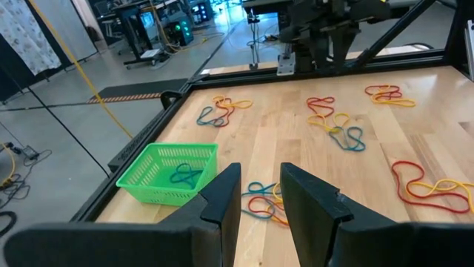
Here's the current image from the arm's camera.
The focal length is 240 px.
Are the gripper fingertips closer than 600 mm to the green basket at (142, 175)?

yes

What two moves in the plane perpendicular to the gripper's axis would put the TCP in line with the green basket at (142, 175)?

left 192 mm / down 167 mm

